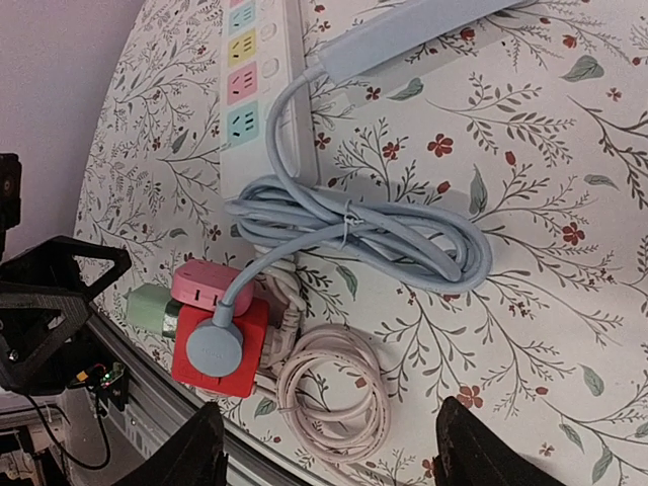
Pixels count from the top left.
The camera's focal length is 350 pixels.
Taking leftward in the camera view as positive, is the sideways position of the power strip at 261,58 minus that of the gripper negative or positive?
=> Positive.
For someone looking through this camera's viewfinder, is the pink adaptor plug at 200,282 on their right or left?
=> Left.
